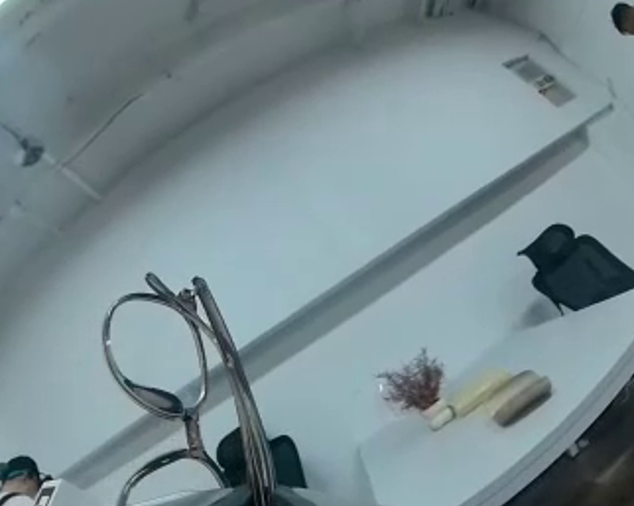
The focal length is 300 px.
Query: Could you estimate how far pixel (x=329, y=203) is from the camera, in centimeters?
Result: Somewhere near 167.0 cm.
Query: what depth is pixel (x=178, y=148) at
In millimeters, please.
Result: Looks like 1956 mm.
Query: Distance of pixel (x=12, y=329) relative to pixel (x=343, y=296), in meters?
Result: They're about 2.419 m apart.
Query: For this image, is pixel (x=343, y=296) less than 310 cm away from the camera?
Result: Yes.
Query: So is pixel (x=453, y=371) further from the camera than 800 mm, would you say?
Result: Yes.
